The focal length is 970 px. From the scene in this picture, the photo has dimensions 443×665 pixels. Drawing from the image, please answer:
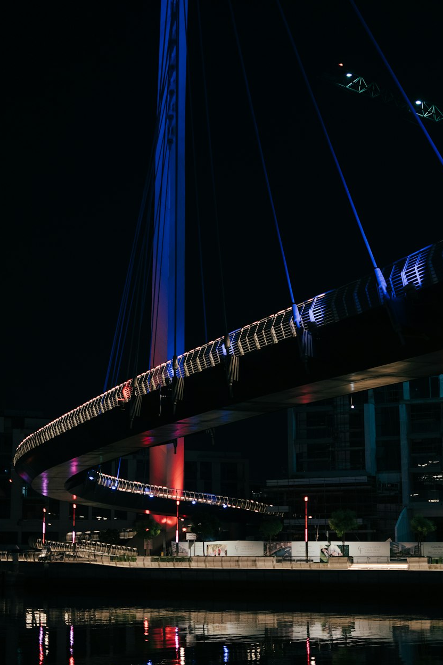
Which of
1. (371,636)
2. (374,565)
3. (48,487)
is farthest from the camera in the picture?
(48,487)

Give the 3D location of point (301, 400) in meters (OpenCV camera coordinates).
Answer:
(3.16, 2.68, 38.14)

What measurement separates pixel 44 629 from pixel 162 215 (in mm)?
34700

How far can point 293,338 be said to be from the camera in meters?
33.6

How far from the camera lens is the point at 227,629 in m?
29.9

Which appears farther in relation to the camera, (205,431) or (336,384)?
(205,431)

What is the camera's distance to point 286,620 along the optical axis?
3215 centimetres

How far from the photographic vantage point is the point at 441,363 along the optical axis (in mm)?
30126

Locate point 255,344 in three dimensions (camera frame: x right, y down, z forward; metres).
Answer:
(1.28, 0.45, 35.99)

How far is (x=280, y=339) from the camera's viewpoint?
34.4 metres

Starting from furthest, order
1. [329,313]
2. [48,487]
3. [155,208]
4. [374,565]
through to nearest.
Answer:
[48,487] → [155,208] → [374,565] → [329,313]

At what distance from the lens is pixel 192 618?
33741 millimetres

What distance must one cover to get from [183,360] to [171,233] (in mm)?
19255

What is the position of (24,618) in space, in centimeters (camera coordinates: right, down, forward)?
(-720, 1047, 3544)

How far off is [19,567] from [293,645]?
32117 millimetres

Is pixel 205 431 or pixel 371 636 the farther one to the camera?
pixel 205 431

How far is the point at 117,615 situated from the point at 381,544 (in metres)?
22.0

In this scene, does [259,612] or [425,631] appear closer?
[425,631]

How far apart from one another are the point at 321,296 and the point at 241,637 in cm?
1131

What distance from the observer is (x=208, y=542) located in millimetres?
65029

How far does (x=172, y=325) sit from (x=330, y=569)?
23331mm

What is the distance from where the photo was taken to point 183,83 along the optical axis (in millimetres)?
61870

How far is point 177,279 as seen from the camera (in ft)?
190
